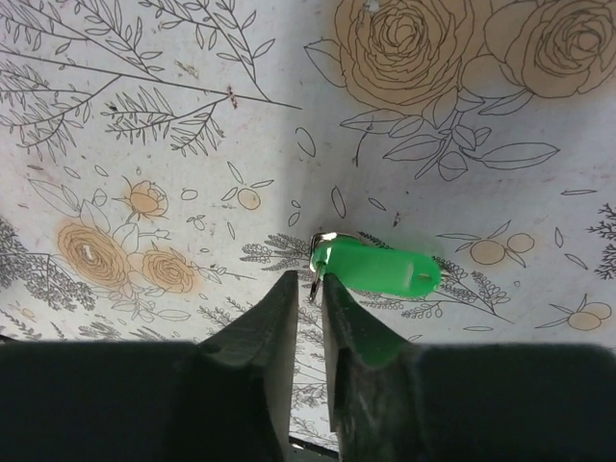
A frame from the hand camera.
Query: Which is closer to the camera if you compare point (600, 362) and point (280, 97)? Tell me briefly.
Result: Point (600, 362) and point (280, 97) differ in depth, and the closer of them is point (600, 362).
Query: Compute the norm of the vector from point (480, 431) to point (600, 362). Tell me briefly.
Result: The estimated distance from point (600, 362) to point (480, 431) is 1.4cm.
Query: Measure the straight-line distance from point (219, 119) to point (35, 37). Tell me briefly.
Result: Between point (219, 119) and point (35, 37), the distance is 6.9cm.
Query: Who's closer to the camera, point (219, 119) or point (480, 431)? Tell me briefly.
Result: In the comparison between point (219, 119) and point (480, 431), the closer to the camera is point (480, 431).
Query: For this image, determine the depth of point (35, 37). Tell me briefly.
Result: From the viewpoint of this photo, point (35, 37) is 12.7cm away.
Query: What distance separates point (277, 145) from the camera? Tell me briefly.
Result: Point (277, 145) appears at a camera distance of 12.8cm.
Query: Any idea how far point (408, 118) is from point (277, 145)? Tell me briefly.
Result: Measured in 3D, the distance from point (408, 118) to point (277, 145) is 4.4cm.
